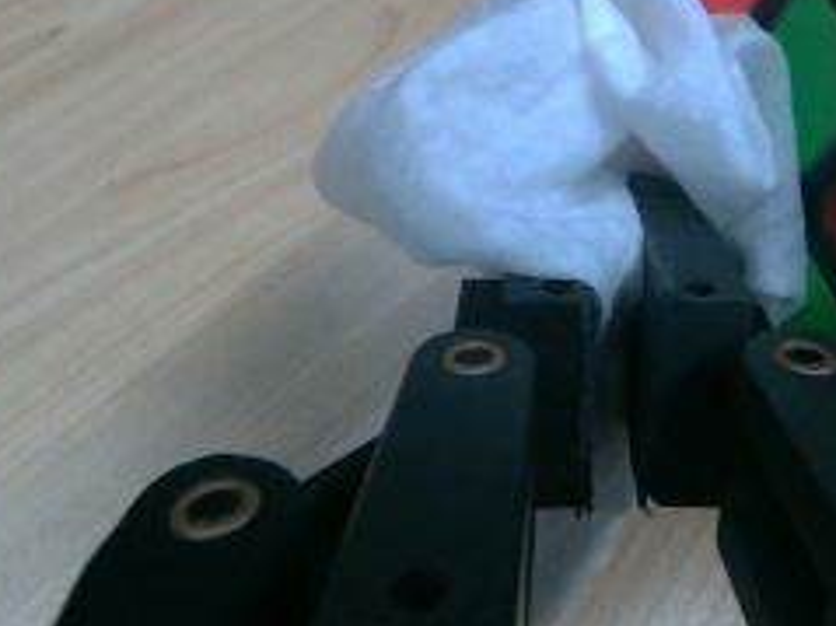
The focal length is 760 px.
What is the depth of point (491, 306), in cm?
8.9
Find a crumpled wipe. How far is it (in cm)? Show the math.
Location: (564, 134)
Opposite edges: (528, 274), (701, 7)
Apparent size = sqrt((701 - 528)^2 + (274 - 7)^2) = 318 px
True size: about 4.1 cm
Distance = focal length * true size / apparent size = 760 * 4.1 / 318 = 9.8 cm
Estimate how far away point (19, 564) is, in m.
0.14
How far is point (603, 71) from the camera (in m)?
0.09
